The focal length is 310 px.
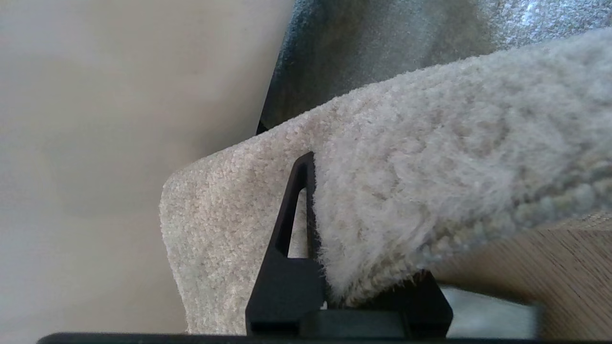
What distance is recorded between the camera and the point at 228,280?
149 millimetres

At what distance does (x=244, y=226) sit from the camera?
14.8 cm

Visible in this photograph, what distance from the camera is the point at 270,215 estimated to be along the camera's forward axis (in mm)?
141

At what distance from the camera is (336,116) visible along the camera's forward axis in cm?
11.9

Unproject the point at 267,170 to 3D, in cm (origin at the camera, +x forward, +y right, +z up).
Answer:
(13.9, -1.8, 0.1)

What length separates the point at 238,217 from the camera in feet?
0.49

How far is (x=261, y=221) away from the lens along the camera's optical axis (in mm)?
143

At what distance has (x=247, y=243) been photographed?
5.75 inches

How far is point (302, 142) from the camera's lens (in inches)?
5.02

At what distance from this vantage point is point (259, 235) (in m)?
0.14
